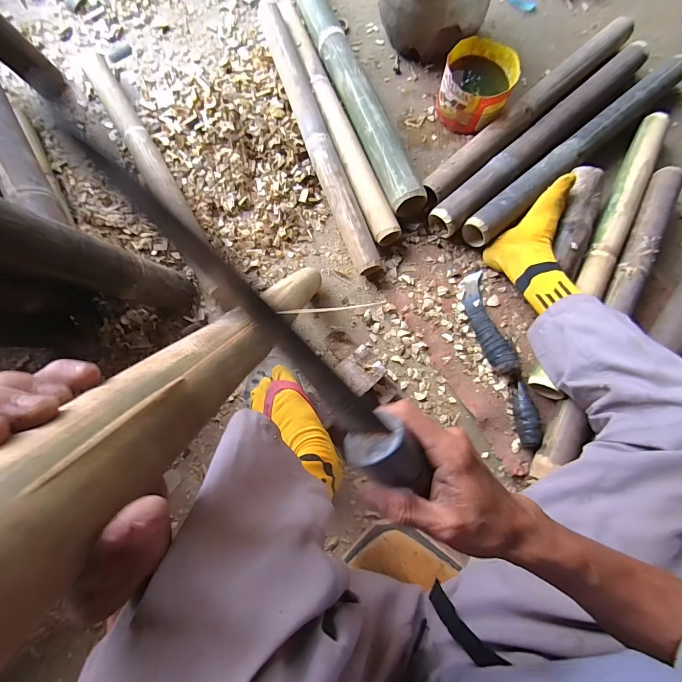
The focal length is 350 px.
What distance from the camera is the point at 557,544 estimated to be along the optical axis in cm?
23.6

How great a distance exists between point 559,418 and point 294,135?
2.413 ft

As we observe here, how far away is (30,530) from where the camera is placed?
104 millimetres

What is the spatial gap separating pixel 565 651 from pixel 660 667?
14.7cm

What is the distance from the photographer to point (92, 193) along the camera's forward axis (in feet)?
2.397

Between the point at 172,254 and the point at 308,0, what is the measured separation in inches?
24.76

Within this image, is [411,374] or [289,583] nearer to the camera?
[289,583]

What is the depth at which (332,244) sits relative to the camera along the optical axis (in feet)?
2.377

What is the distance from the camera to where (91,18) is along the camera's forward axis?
0.821 meters

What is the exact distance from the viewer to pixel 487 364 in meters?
0.648

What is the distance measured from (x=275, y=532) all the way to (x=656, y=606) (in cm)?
26.6

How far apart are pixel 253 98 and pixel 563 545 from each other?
2.904 feet

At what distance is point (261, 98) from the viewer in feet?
2.436

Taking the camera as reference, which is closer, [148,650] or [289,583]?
[148,650]

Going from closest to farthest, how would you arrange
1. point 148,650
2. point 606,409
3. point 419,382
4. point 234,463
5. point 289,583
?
point 148,650, point 289,583, point 234,463, point 606,409, point 419,382

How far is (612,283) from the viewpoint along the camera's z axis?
2.107ft

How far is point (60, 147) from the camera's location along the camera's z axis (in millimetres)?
754

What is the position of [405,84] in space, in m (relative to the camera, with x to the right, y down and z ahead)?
(0.147, -0.586, 0.808)

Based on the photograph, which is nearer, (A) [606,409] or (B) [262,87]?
(A) [606,409]

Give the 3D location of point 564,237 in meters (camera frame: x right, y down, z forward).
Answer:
(0.412, -0.192, 0.652)

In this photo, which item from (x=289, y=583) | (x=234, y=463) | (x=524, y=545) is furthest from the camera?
(x=234, y=463)

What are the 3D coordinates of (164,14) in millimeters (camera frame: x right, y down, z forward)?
(-418, -771, 836)

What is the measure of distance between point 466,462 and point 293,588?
123 mm
